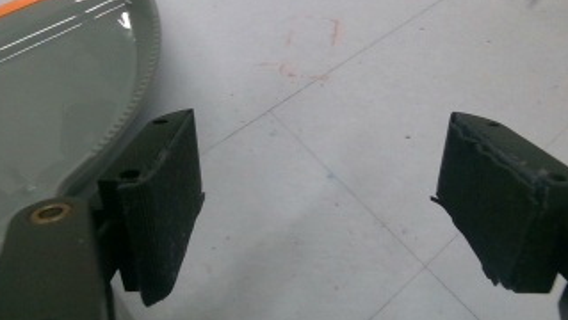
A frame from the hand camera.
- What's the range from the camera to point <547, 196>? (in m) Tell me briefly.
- Maybe 0.069 m.
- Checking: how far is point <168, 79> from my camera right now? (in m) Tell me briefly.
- I'd estimate 0.184 m.
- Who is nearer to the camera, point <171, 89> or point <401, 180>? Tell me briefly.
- Point <401, 180>, by the look of it.
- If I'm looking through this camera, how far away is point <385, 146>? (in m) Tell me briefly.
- Close to 0.163 m.
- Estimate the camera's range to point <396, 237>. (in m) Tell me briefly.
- 0.143 m, roughly.
